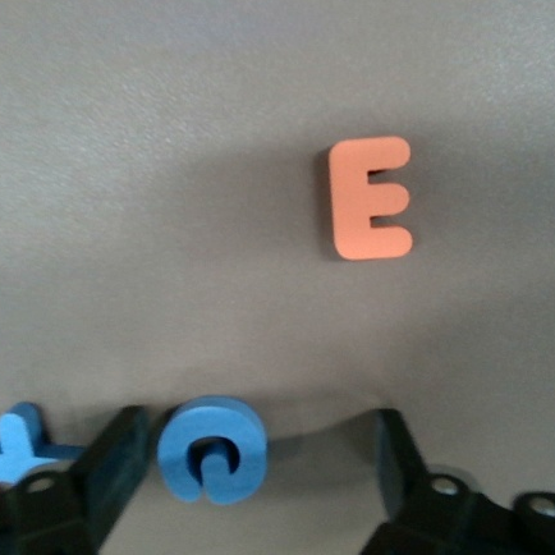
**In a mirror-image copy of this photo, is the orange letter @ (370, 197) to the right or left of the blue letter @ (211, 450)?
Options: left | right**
left

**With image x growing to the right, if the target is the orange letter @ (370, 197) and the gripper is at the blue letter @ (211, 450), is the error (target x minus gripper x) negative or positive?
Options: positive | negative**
positive

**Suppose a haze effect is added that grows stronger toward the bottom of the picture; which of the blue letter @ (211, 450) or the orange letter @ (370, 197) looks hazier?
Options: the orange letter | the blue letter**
the blue letter

